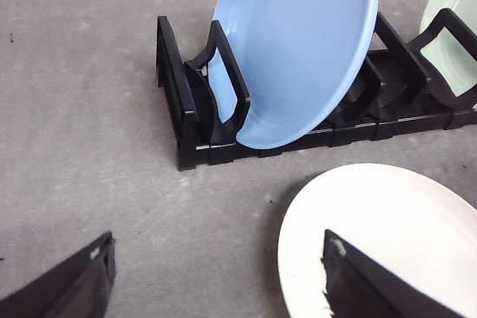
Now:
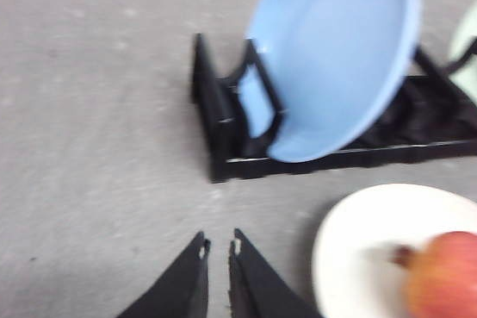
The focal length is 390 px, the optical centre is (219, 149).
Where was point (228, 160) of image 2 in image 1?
[195, 148]
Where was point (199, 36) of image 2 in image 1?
[162, 19]
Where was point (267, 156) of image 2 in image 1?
[234, 142]
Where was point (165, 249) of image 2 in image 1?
[134, 241]
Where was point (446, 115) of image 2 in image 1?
[411, 92]
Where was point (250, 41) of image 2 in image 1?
[213, 23]
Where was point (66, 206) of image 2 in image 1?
[32, 202]
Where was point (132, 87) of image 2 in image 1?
[96, 72]
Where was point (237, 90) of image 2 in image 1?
[203, 74]
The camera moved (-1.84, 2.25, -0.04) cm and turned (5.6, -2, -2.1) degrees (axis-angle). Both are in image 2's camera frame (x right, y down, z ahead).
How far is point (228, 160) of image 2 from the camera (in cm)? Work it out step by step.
In image 1: (195, 148)
Lens distortion: small
With the camera's turn undone = (195, 148) rotated by (-5.6, 2, 2.1) degrees = (208, 186)
Shift in y = 186 − 160 = 26 px
Pixels from centre = 186 − 149 = 37 px
Depth = (focal length × move down − pixels from centre × move ahead) ÷ shift = (390 × 2.25 − 37 × (-0.04)) ÷ 26 = (877.5 − (-1.48)) ÷ 26 = 878.98 ÷ 26 = 33.8 cm
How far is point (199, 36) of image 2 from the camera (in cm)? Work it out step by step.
In image 1: (162, 19)
Lens distortion: small
With the camera's turn undone = (162, 19) rotated by (-5.6, 2, 2.1) degrees = (181, 59)
Shift in y = 59 − 36 = 23 px
Pixels from centre = 59 − 149 = -90 px
Depth = (focal length × move down − pixels from centre × move ahead) ÷ shift = (390 × 2.25 − (-90) × (-0.04)) ÷ 23 = (877.5 − 3.6) ÷ 23 = 873.9 ÷ 23 = 38.0 cm
